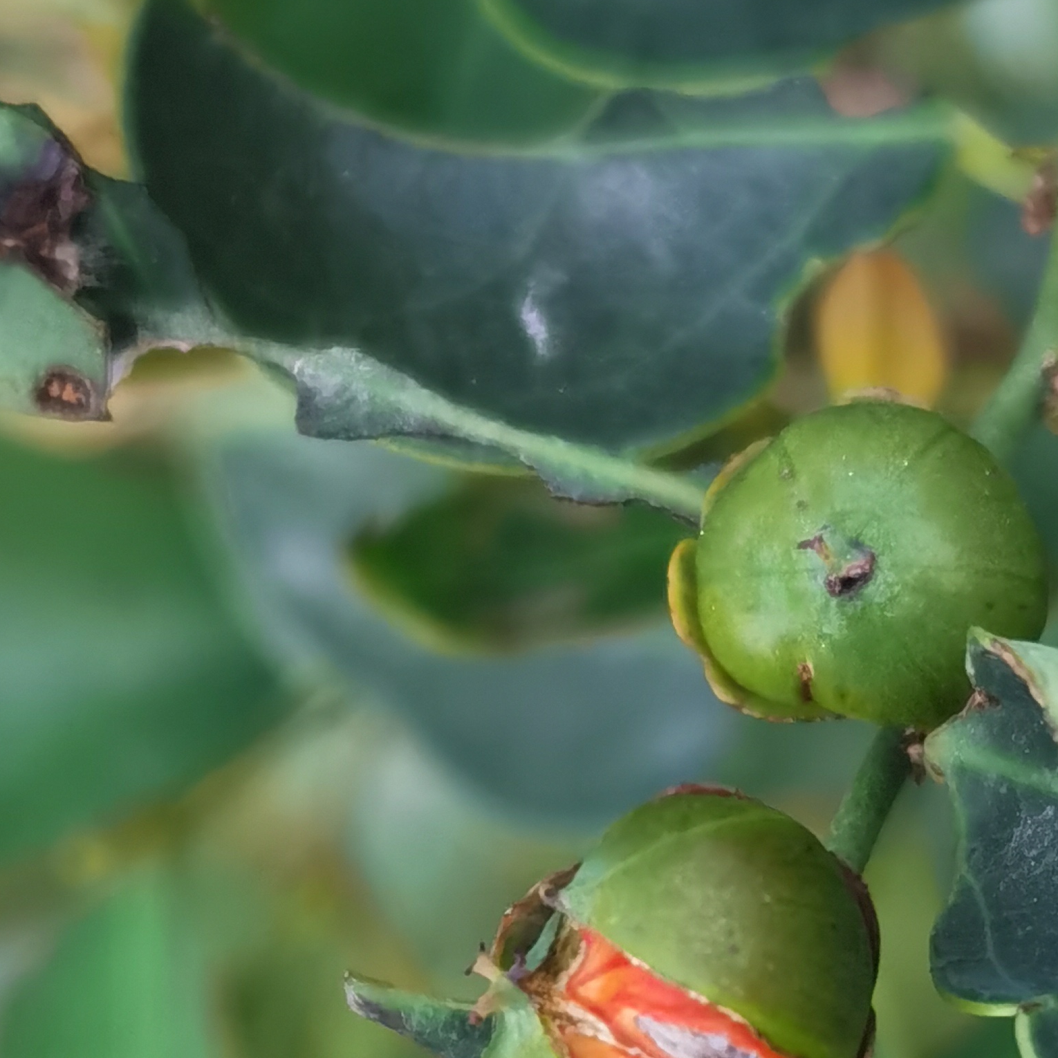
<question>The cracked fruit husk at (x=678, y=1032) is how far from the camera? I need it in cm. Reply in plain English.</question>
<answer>Roughly 10 centimetres.</answer>
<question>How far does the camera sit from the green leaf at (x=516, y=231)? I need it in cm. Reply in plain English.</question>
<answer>Estimated at 12 centimetres.</answer>
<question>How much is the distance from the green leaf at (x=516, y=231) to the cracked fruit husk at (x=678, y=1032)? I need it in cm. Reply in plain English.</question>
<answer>Approximately 4 centimetres.</answer>
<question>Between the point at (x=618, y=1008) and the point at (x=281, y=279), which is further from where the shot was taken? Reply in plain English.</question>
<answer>The point at (x=281, y=279) is further.</answer>
